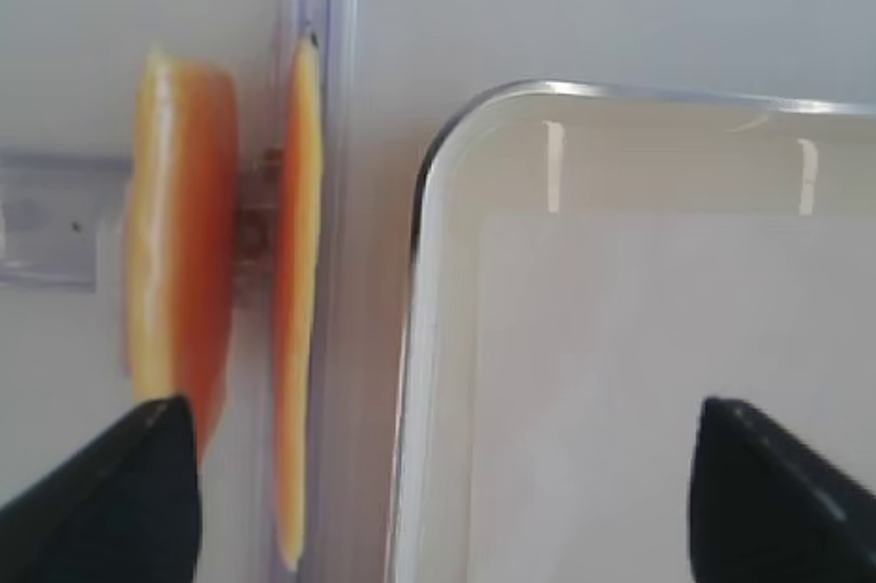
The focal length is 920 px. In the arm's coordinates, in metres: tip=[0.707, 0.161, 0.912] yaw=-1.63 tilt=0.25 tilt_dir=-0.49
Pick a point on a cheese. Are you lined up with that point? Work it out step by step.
Cheese: pixel (182, 254)
Going straight down, the gripper lands at: (389, 261)
Error right in the image ≈ -0.039 m
Error up in the image ≈ 0.019 m
Image right, in the arm's axes = (cos(yaw), sin(yaw)) = (cos(-1.63), sin(-1.63)) = (-0.059, -0.998)
Image up, in the arm's axes = (-sin(yaw), cos(yaw)) = (0.998, -0.059)
Move = error right × image right + error up × image up = -0.039 × (-0.059, -0.998) + 0.019 × (0.998, -0.059) = (0.021, 0.038) m
Goal = tip + move = (0.707, 0.161) + (0.021, 0.038) = (0.728, 0.199) m
Length of the move = √(0.021² + 0.038²) = 0.043 m
Lined up (within 0.02 m)? 0.043 ≥ 0.02, so no
